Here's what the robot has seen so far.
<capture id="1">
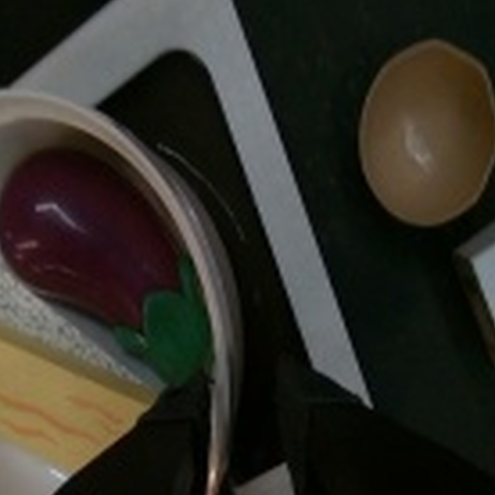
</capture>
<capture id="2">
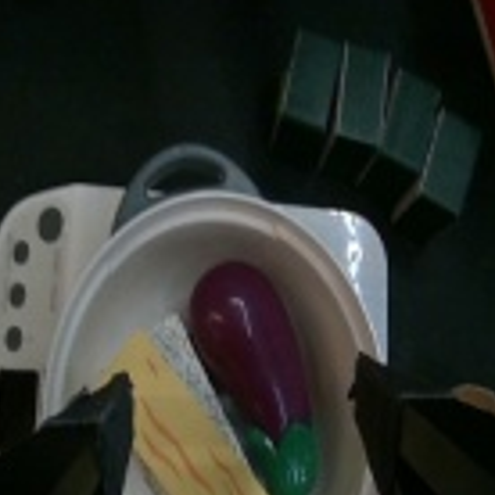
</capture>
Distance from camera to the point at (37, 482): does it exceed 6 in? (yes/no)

No

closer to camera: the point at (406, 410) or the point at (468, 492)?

The point at (468, 492)

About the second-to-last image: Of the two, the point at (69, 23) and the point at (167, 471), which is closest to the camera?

The point at (167, 471)

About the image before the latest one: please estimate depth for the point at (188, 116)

Around 8.8 in

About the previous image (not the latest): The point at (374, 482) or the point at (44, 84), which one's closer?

The point at (374, 482)

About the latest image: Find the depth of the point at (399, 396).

Around 4.7 in

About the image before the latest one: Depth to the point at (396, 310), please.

Around 8.7 in

